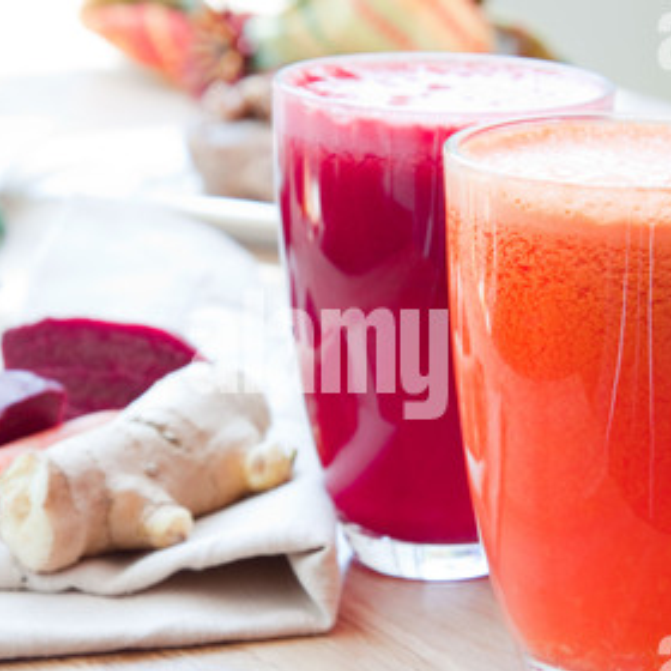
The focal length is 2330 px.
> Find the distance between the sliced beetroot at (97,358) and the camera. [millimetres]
Estimated at 638 millimetres.
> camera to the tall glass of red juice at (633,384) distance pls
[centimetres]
Approximately 50 centimetres.
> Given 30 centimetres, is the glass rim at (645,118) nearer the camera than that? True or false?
False
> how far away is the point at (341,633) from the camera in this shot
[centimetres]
56 centimetres.
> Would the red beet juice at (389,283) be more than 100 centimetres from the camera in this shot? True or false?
False
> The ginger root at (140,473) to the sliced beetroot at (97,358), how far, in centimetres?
7 centimetres
